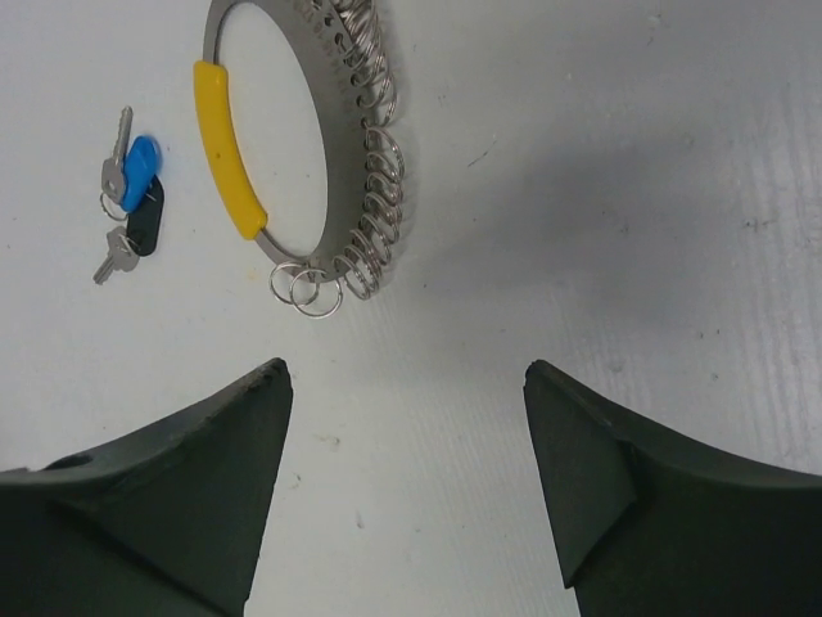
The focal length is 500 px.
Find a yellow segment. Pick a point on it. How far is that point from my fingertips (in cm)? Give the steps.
Where the fingertips would meet: pixel (408, 371), depth: about 14.9 cm
Yellow segment: pixel (227, 148), depth: about 23.0 cm
Forward = object depth - fingertip depth = 23.0 - 14.9 = 8.1 cm
Right of the fingertips: about -8.4 cm
Down from the fingertips: about -9.3 cm
Distance = sqrt(forward^2 + right^2 + down^2) = sqrt(8.1^2 + (-8.4)^2 + (-9.3)^2) = 14.9 cm
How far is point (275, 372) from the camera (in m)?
0.131
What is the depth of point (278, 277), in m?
0.241
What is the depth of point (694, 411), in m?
0.171
